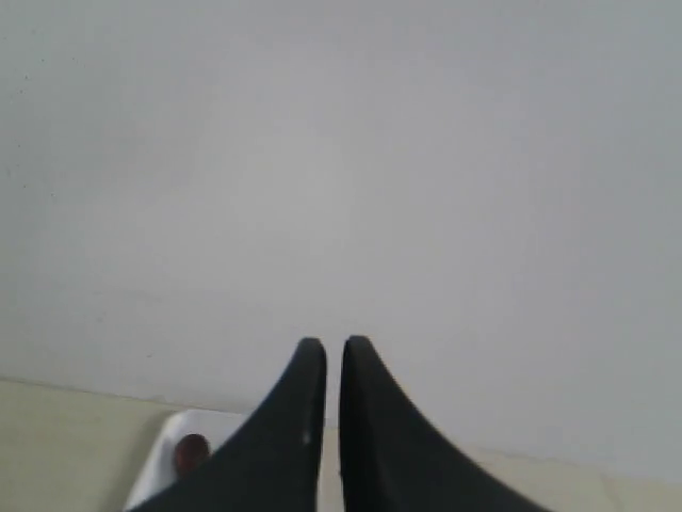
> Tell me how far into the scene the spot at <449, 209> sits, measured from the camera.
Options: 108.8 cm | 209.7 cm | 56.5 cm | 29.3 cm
56.5 cm
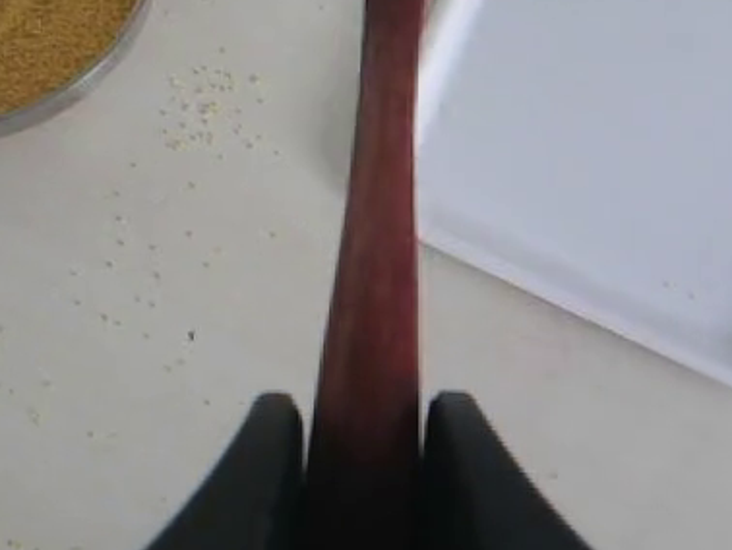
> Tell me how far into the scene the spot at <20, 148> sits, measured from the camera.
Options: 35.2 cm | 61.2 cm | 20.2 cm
35.2 cm
